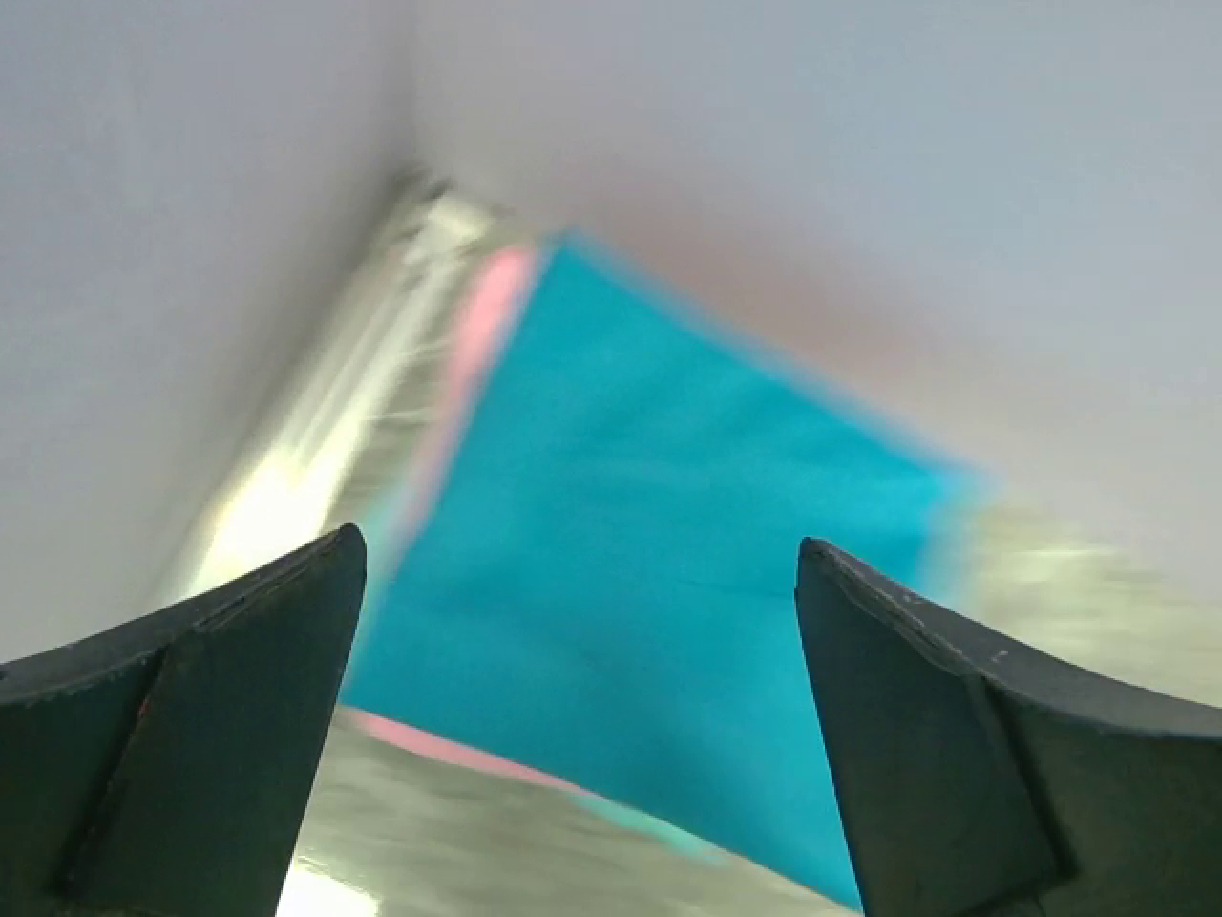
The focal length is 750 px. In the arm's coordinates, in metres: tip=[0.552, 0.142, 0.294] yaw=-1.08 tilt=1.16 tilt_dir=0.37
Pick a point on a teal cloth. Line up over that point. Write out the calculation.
Teal cloth: at (583, 621)
Where the gripper would land: (486, 608)
Error right in the picture ≈ 0.041 m
Error up in the picture ≈ -0.004 m
Picture right, in the arm's axes = (cos(yaw), sin(yaw)) = (cos(-1.08), sin(-1.08)) = (0.471, -0.882)
Picture up, in the arm's axes = (-sin(yaw), cos(yaw)) = (0.882, 0.471)
Move = error right × picture right + error up × picture up = 0.041 × (0.471, -0.882) + (-0.004) × (0.882, 0.471) = (0.016, -0.038) m
New position = tip + move = (0.552, 0.142) + (0.016, -0.038) = (0.568, 0.104) m
Distance to move = √(0.016² + (-0.038)²) = 0.041 m
Lined up to begin with (within 0.02 m)? 0.041 ≥ 0.02, so no
